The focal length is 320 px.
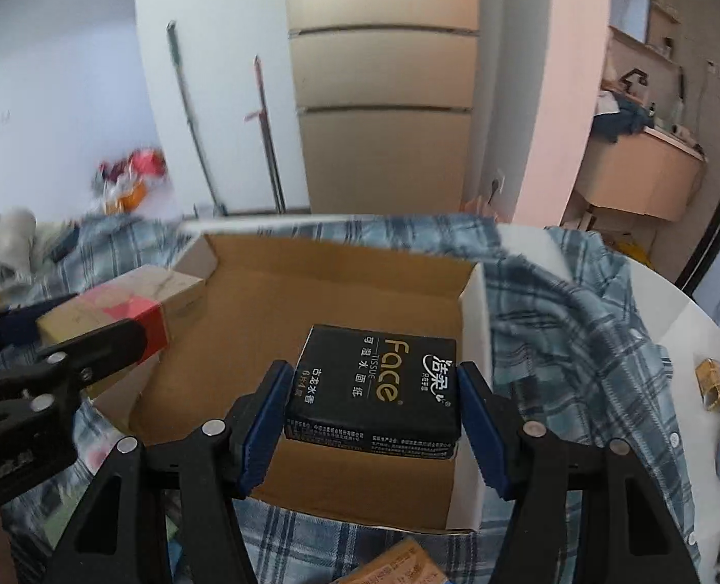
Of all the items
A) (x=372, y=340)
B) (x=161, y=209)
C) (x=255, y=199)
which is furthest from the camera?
(x=161, y=209)

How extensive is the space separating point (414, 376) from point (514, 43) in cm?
135.0

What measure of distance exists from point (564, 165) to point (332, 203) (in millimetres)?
882

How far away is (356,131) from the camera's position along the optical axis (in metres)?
0.853

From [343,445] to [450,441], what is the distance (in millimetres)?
38

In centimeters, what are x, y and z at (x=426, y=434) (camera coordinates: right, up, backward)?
(2.2, -4.9, -9.8)

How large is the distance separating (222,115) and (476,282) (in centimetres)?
154.7

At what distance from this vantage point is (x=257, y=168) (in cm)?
148.0

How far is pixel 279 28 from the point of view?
0.963 m

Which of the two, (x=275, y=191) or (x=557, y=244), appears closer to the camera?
(x=557, y=244)

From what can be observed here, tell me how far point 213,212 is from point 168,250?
1.559 metres

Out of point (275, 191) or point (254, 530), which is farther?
point (275, 191)

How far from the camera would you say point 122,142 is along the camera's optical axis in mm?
2119

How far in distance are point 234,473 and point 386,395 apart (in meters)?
0.060

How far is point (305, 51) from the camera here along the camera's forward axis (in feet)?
2.231

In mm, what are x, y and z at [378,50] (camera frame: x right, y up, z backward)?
(44, 654, -672)

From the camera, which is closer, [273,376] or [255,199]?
[273,376]

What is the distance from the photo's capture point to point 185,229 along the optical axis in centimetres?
34.7

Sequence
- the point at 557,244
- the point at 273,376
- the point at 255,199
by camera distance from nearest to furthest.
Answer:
the point at 273,376, the point at 557,244, the point at 255,199

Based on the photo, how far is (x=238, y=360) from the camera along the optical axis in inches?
8.56

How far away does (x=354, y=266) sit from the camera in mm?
260

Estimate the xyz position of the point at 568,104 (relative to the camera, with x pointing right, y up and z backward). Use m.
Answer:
(0.701, 0.635, -0.753)

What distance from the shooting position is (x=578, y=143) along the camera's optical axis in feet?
2.783
